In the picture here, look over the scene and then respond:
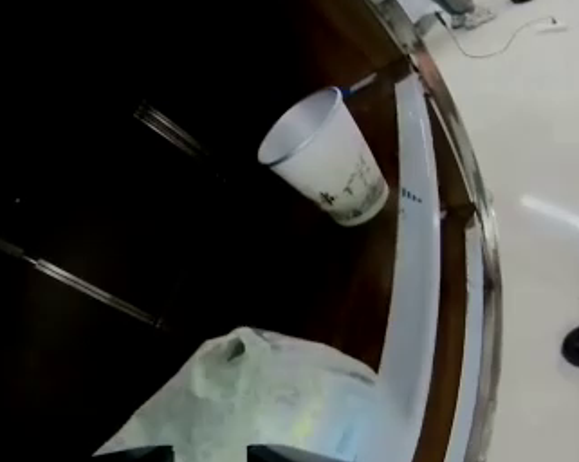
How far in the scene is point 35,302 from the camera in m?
0.240

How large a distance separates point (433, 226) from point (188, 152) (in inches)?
17.69

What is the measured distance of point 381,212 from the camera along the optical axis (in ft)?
0.714

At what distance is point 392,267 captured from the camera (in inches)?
7.20

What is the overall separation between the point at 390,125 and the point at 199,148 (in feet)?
1.235

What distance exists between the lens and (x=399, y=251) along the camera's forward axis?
18.6 cm

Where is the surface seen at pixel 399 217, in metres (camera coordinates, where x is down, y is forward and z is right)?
(-0.011, 0.204, 0.078)

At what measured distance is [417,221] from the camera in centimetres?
19.4

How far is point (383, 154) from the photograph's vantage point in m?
0.255

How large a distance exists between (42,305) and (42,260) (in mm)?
63

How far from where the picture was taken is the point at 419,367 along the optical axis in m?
0.132

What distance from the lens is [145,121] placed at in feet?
1.497

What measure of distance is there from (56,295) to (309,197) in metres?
0.333

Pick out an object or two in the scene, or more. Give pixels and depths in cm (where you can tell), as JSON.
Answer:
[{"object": "dark wooden shelf", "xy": [428, 401]}, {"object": "white paper cup", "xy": [323, 157], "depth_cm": 18.1}, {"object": "crumpled pale-green plastic bag", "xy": [278, 397]}]

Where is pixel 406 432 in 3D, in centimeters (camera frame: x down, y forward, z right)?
(8.9, 11.1, 6.4)
